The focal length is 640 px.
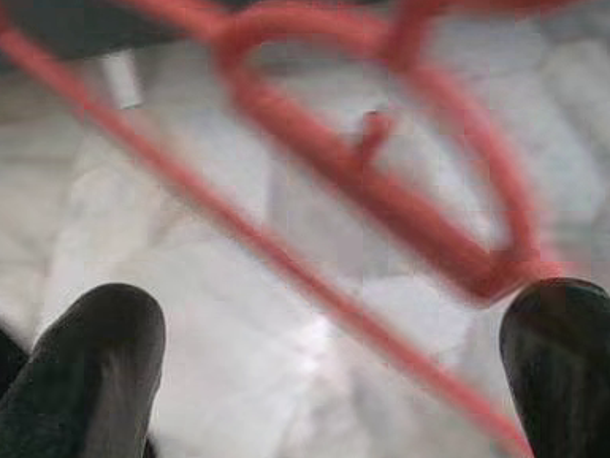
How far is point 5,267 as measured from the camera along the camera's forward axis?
91.3 cm

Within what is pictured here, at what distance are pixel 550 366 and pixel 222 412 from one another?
787mm

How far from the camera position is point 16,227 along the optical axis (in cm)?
94.4

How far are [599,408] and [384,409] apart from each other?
0.80 meters

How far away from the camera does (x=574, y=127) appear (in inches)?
41.84

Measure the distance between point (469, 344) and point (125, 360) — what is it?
2.812 ft

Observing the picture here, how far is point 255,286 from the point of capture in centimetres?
91.4

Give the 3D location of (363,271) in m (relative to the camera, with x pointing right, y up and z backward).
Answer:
(0.087, -0.064, -0.932)

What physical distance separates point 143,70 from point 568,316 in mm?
1085

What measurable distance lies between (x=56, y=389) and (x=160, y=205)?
36.44 inches

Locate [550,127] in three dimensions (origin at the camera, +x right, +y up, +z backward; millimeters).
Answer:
(402, 164, -1062)

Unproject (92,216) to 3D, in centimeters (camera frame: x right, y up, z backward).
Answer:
(-32.1, 1.8, -95.7)

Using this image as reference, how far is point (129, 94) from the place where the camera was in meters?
1.01

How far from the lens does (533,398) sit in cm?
9.2

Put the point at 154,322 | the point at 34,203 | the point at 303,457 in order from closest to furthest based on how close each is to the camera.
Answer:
1. the point at 154,322
2. the point at 303,457
3. the point at 34,203

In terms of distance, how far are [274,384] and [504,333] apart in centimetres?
77.0

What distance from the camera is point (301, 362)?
2.831 feet

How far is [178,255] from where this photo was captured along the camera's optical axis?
3.054 feet

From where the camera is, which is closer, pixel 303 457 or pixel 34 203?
pixel 303 457

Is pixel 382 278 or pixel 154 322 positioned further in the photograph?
pixel 382 278

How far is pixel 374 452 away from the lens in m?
0.81

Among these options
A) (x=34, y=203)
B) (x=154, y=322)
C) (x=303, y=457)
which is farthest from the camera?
(x=34, y=203)

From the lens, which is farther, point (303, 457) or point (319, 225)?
point (319, 225)
